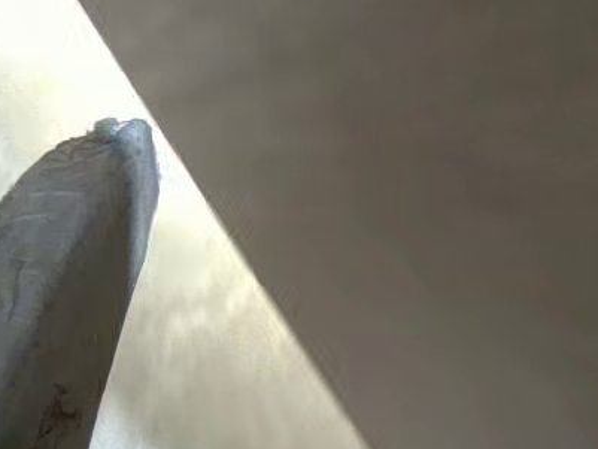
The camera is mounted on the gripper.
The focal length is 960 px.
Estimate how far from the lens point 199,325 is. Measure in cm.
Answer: 50.0 centimeters
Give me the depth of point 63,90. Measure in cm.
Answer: 47.4 centimeters
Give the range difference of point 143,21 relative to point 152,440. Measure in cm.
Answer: -20.2 centimeters
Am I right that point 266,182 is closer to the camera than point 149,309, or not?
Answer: Yes
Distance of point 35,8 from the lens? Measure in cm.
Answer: 46.7 centimeters
